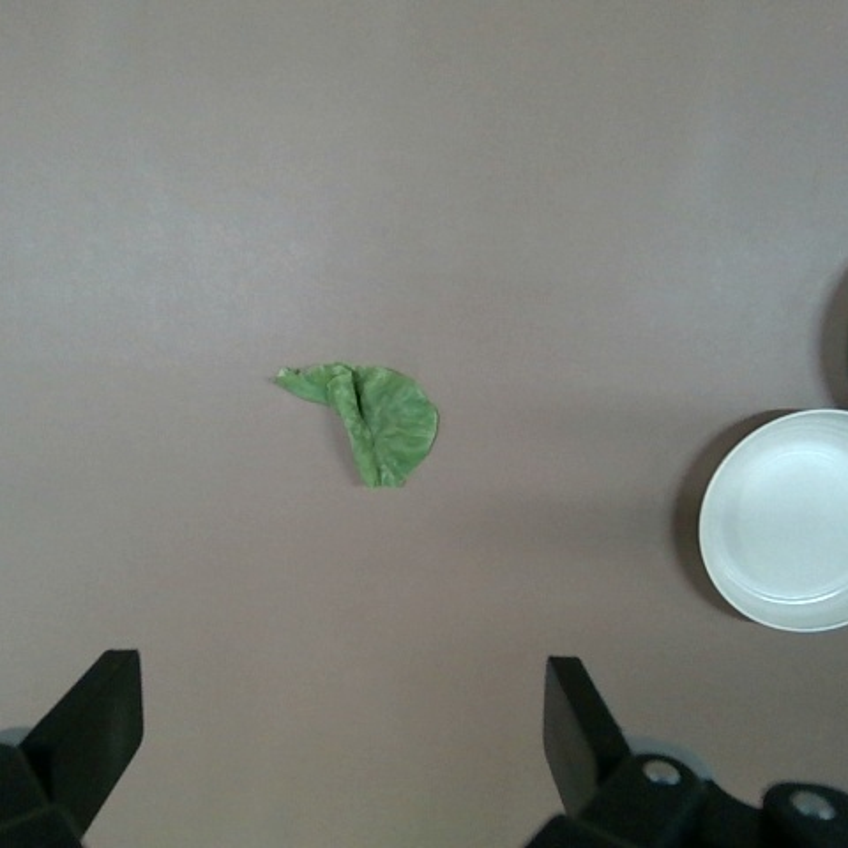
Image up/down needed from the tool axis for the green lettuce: Up
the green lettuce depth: 0.601 meters
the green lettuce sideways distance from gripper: Right by 0.002 meters
